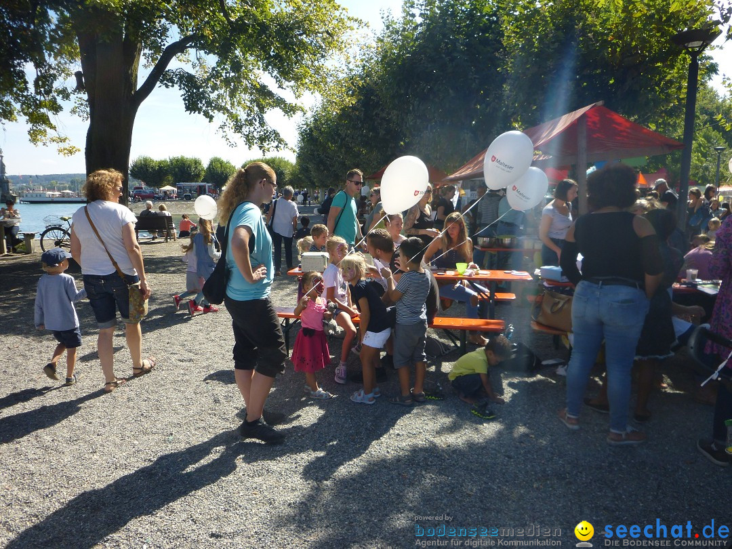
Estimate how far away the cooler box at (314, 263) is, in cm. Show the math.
Opposite edges: (300, 262), (327, 262)
Real size ≈ 27.8 cm
Size in the image = 327 - 300 = 27 px
Focal length ≈ 470 px
Distance from the camera = focal length × real size / size in the image = 470 × 27.8 / 27 = 483.9 cm
